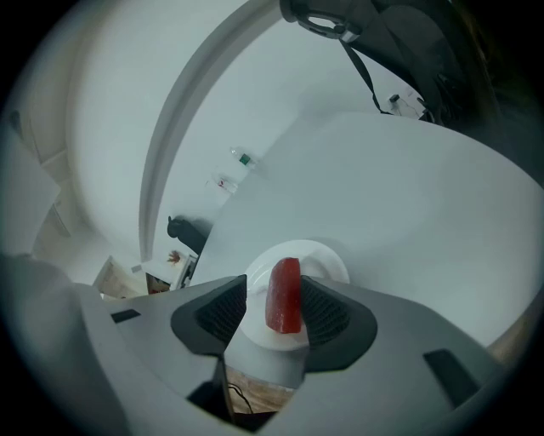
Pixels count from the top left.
Prompt: I'd like the distance from the camera to the spot at (310, 220). Measure in centimeters. Roughly is fine. Spell it out.
Response: Nineteen centimetres.

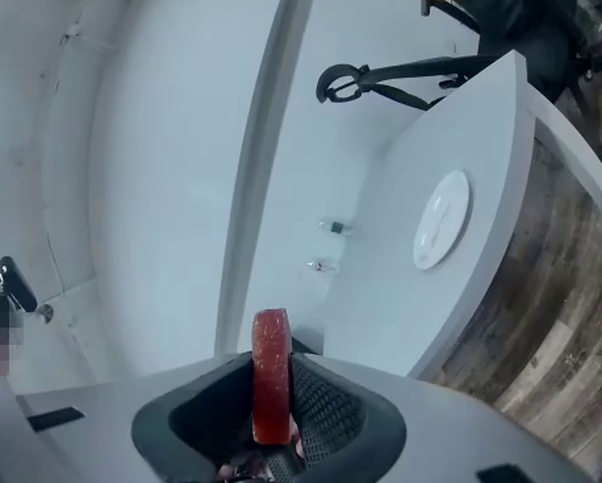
Prompt: I'd like the distance from the camera to the plate at (440, 219). Measure in centimeters. Roughly is fine. Spell it out.
Response: Thirty-two centimetres.

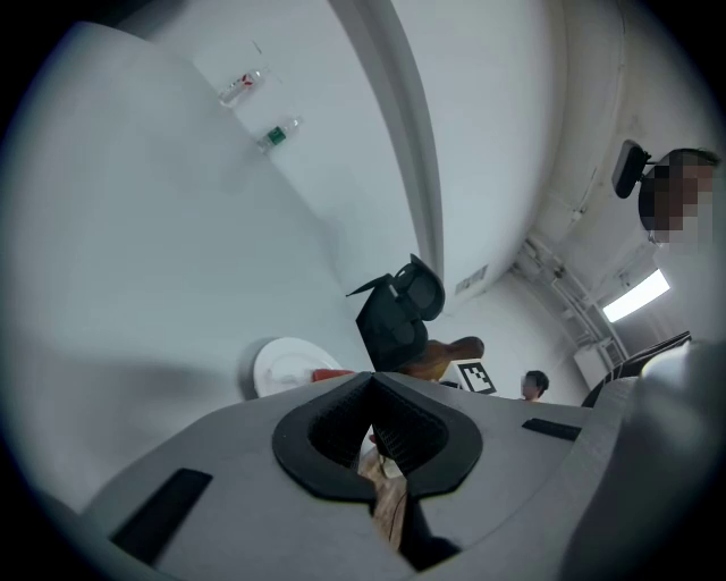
Prompt: I'd like the distance from the camera to the spot at (458, 258). Measure in centimeters. Roughly is fine. Spell it out.
Response: One hundred fifty-three centimetres.

